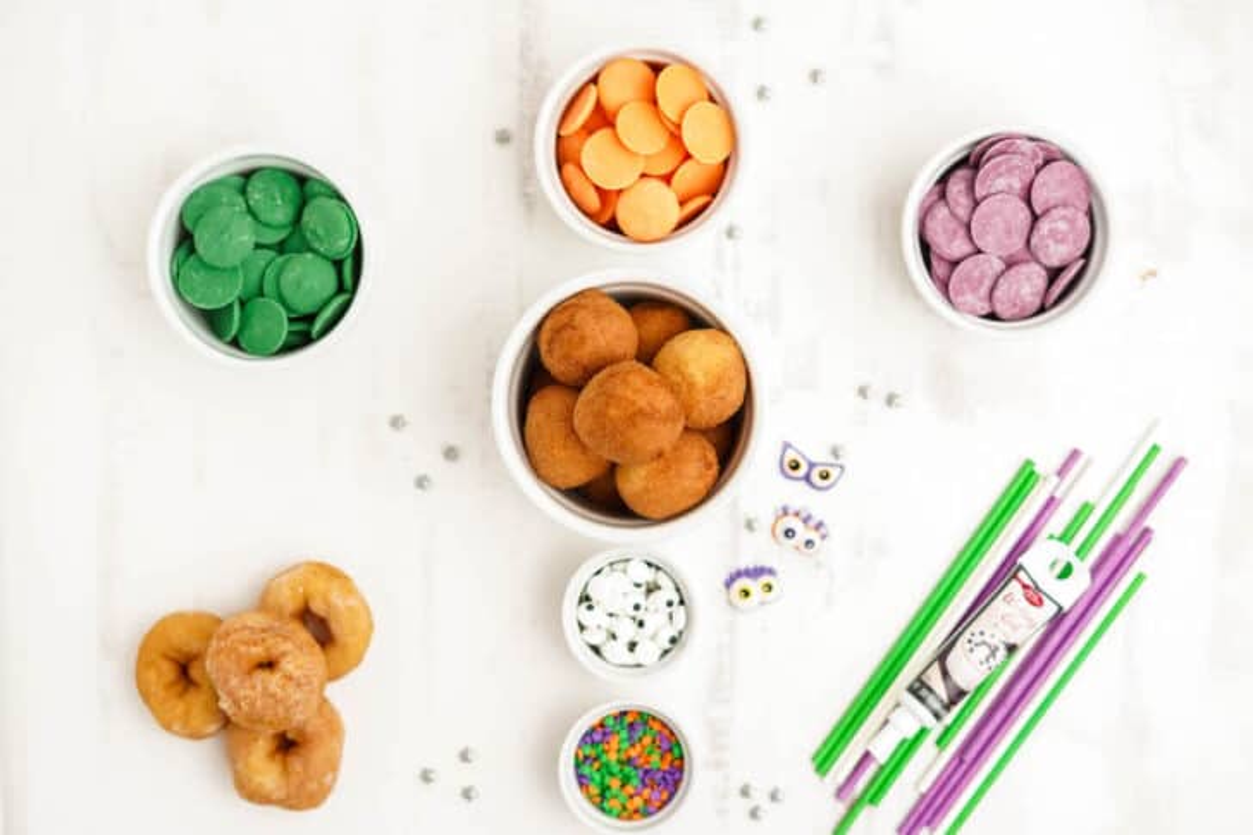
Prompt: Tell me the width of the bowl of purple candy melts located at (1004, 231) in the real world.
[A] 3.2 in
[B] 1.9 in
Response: [A] 3.2 in

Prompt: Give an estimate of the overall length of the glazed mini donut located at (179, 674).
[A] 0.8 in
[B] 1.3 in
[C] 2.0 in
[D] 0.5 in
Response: [C] 2.0 in

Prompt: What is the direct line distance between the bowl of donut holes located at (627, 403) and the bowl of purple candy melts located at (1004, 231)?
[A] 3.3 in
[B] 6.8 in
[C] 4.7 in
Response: [B] 6.8 in

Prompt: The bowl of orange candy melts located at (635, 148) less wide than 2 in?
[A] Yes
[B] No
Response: [B] No

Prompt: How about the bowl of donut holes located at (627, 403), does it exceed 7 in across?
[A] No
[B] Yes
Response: [A] No

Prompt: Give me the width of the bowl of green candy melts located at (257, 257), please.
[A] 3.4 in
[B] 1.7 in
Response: [A] 3.4 in

